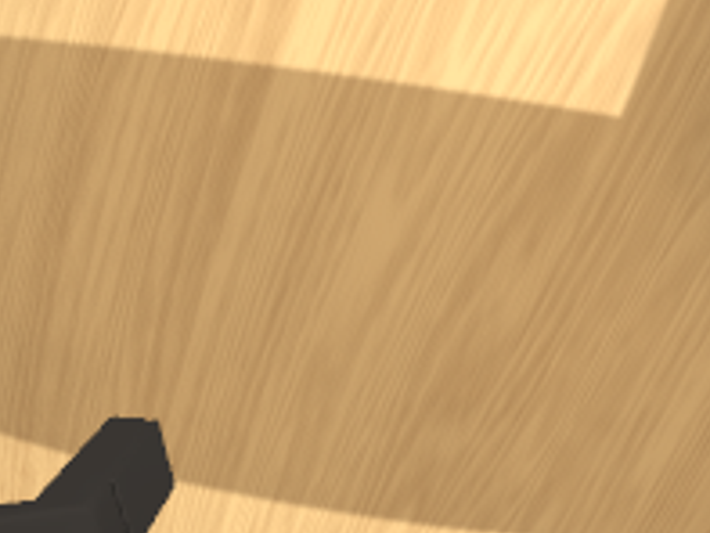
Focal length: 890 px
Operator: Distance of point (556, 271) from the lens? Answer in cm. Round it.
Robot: It's 20 cm away.
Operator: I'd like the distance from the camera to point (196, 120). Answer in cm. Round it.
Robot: Depth: 20 cm.
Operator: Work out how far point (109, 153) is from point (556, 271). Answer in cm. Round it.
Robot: About 11 cm, straight-line.
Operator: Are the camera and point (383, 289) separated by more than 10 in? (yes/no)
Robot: No
